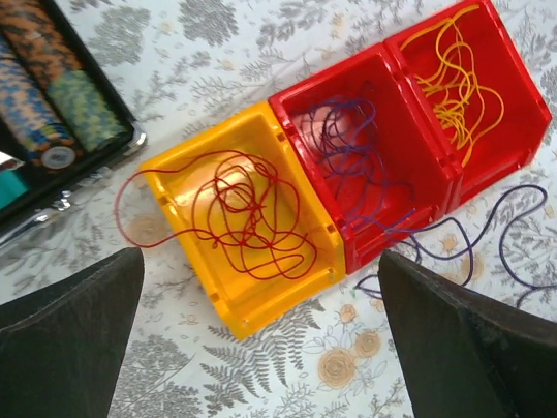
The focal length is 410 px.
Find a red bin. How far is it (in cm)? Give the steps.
Position in the image: (397, 227)
Endpoints: (325, 69), (405, 229)
Apparent span = √((405 − 325)² + (229 − 69)²) = 179 px
Real span ≈ 16.9 cm
Distance from the camera = focal length × real span / apparent span = 410 × 16.9 / 179 = 38.7 cm
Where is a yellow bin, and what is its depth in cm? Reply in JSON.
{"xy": [275, 309], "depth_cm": 37.5}
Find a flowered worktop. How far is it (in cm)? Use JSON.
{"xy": [283, 21], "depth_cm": 42.9}
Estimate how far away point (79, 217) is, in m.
0.389
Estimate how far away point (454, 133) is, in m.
0.432
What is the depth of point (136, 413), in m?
0.388
